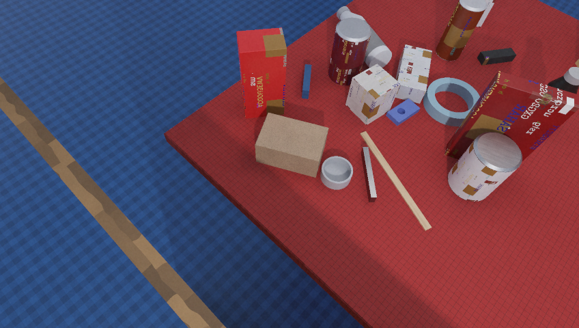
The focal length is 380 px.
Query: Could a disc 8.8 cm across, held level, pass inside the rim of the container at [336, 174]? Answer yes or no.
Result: No
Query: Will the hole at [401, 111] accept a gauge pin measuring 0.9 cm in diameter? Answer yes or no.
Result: Yes
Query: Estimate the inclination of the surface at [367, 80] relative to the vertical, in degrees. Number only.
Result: 90
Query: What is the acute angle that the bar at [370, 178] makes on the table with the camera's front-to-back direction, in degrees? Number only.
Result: 6
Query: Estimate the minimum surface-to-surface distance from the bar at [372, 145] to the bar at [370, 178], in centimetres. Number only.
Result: 1.1
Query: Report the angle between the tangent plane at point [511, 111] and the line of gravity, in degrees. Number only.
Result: 0
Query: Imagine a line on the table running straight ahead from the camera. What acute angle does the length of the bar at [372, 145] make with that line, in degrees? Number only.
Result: 29
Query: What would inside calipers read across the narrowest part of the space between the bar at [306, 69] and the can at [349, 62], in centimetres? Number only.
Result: 3.7
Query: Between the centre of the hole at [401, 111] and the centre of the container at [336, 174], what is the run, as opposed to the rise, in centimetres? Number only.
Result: 19.7
